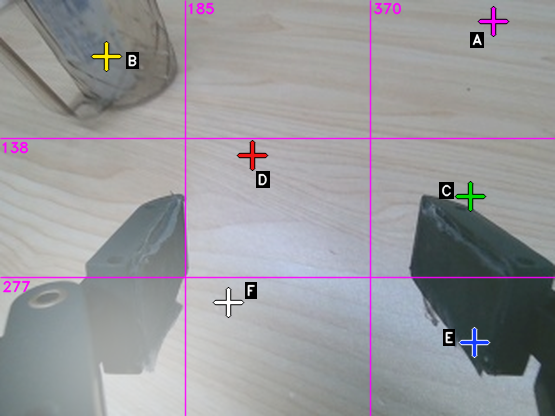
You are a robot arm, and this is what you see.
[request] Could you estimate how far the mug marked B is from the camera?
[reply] 22.3 cm.
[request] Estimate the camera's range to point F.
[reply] 16.6 cm.
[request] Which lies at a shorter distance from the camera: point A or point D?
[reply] Point D.
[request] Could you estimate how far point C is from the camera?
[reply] 17.9 cm.
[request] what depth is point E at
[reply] 7.9 cm.
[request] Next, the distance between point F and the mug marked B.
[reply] 16.6 cm.
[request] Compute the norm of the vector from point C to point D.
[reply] 11.4 cm.
